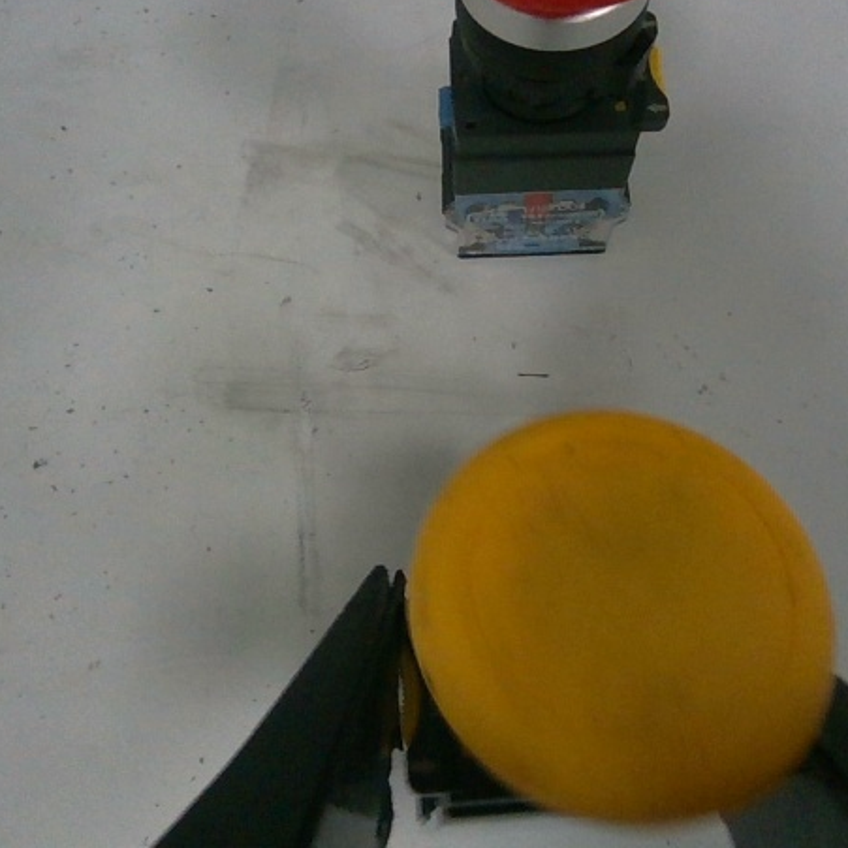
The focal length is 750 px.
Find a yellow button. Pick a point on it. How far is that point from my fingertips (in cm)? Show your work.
Where the fingertips would meet: at (499, 574), depth ≈ 10.0 cm
Yellow button: at (621, 617), depth ≈ 6.6 cm
Ahead = object depth − fingertip depth = 6.6 − 10.0 = -3.4 cm
Right of the fingertips ≈ 0.8 cm
Down from the fingertips ≈ -0.4 cm
Distance = √(ahead² + right² + down²) = √((-3.4)² + 0.8² + (-0.4)²) = 3.5 cm
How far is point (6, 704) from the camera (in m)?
0.139
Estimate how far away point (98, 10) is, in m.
0.187
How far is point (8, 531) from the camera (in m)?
0.148
